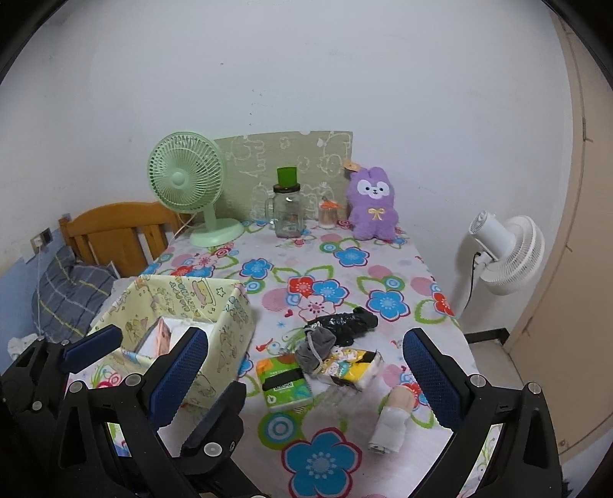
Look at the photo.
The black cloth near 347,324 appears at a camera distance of 32.0 cm.
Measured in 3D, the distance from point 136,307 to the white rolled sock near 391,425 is 40.7 cm.
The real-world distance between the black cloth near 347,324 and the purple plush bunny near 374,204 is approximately 39.1 cm.
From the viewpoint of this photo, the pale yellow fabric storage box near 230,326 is 26.6 cm away.
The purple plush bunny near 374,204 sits 60.0 cm from the camera.
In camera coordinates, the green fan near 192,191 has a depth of 50.9 cm.
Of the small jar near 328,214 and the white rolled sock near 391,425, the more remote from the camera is the small jar.
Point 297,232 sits 64.9 cm from the camera.
